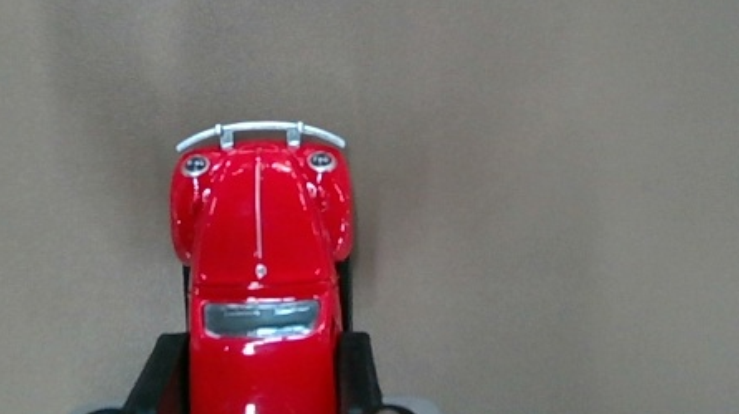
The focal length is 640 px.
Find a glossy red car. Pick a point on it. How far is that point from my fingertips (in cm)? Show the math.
Where the fingertips would meet: at (264, 369), depth ≈ 16.4 cm
Glossy red car: at (260, 206), depth ≈ 13.9 cm
Ahead = object depth - fingertip depth = 13.9 - 16.4 = -2.5 cm
Right of the fingertips ≈ 0.1 cm
Down from the fingertips ≈ -4.5 cm
Total distance = √(ahead² + right² + down²) = √((-2.5)² + 0.1² + (-4.5)²) = 5.1 cm
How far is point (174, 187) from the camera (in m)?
0.15
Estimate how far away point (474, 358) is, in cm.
17.3
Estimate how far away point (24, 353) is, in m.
0.17
